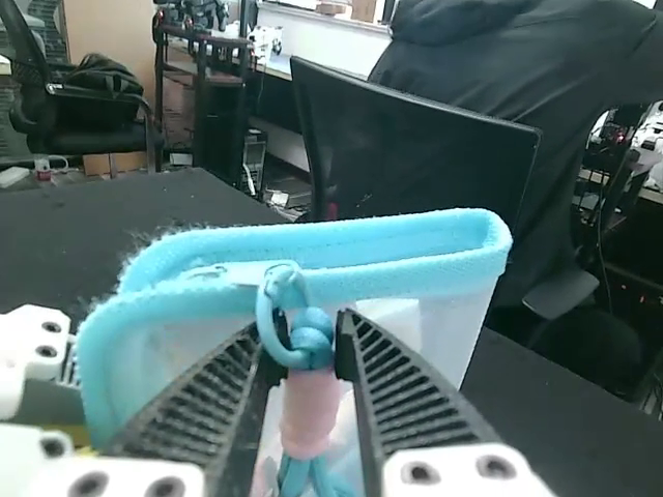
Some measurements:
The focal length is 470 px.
Looking at this photo, what's the depth of pixel (424, 404)?
Answer: 9.3 cm
Looking at this photo, what's the depth of pixel (495, 425)?
Answer: 35.3 cm
Looking at this photo, what's the depth of pixel (421, 447)?
Answer: 8.3 cm
